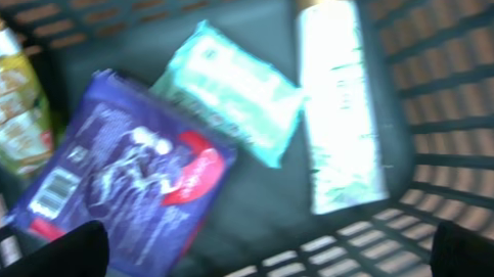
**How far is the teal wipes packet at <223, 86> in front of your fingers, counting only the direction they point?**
~0.204 m

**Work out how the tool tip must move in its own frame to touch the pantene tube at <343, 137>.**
Right by 0.070 m, down by 0.068 m, forward by 0.185 m

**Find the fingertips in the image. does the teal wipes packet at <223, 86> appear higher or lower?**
Higher

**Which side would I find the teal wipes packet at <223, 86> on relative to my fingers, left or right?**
Left

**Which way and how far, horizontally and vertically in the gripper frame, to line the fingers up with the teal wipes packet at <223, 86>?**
Left by 0.035 m, down by 0.027 m

